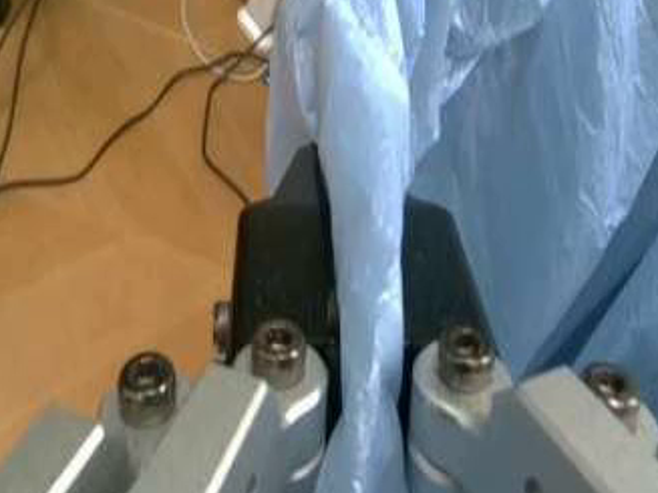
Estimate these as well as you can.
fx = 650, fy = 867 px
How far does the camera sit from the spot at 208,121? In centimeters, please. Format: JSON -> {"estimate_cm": 121.6}
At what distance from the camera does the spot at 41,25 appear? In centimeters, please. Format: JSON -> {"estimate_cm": 117.6}
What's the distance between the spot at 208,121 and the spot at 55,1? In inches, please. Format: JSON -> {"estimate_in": 13.9}
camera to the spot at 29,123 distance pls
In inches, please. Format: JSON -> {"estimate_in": 42.1}
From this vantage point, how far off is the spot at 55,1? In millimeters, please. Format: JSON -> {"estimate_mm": 1213}
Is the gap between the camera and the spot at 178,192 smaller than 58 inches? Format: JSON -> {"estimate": true}
